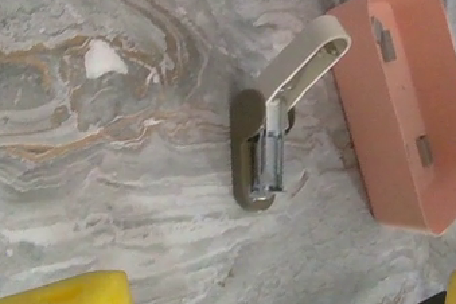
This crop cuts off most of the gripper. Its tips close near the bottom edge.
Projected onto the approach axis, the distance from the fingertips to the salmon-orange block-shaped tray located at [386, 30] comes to 350 millimeters.
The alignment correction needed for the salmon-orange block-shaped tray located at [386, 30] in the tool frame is 82 millimeters right and 63 millimeters down.
